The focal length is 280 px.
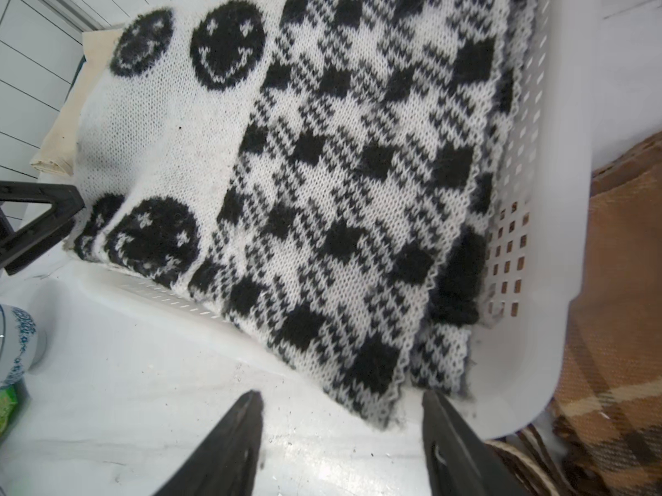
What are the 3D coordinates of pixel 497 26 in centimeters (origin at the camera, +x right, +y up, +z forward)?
(8.6, 10.6, 13.8)

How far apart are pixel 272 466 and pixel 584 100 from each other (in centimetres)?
32.5

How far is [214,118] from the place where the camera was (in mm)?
208

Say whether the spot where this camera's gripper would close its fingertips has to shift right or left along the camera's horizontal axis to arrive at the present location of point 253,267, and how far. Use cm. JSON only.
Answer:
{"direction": "left", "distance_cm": 5.1}

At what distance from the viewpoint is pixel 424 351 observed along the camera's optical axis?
0.138 meters

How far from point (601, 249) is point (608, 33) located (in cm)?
18.0

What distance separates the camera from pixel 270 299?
0.157m

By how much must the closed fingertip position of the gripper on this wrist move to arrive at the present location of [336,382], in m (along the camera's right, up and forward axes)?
(-0.003, -0.011, 0.041)

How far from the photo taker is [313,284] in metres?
0.150

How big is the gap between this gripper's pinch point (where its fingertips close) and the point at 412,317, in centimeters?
5.2

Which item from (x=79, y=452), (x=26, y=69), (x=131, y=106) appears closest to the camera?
(x=131, y=106)

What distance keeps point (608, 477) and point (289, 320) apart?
18.7 centimetres

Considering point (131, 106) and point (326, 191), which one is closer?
point (326, 191)

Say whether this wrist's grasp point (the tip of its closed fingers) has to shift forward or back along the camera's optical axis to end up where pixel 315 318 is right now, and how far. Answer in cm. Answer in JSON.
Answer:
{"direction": "forward", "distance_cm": 5.0}

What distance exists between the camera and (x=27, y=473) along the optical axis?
39.1 centimetres

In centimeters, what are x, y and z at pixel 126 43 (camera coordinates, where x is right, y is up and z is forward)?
(-17.2, 16.2, 24.4)

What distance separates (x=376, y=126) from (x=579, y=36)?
0.321ft

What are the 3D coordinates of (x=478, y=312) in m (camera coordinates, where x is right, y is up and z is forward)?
(0.077, -0.031, 0.141)

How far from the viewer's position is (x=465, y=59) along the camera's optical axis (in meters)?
0.143

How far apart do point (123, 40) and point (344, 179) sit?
245 mm

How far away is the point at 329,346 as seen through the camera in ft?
0.460

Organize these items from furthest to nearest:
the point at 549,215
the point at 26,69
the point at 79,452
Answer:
1. the point at 26,69
2. the point at 79,452
3. the point at 549,215

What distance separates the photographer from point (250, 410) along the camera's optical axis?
0.083 metres

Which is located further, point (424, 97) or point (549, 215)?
point (424, 97)

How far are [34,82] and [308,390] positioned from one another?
77.5 centimetres

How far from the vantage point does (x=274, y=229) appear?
0.166 meters

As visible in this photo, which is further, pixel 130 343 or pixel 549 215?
pixel 130 343
